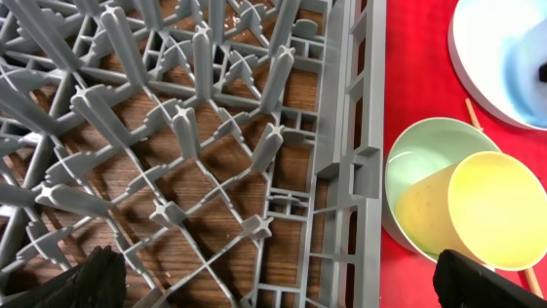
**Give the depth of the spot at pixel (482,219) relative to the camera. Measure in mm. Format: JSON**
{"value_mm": 222}

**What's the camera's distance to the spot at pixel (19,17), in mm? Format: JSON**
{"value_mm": 189}

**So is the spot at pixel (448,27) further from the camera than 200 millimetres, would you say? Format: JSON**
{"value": true}

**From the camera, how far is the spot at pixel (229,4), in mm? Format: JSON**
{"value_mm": 299}

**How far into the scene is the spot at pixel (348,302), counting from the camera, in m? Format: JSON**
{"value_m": 0.193}

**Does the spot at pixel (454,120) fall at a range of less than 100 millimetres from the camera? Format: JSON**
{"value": false}

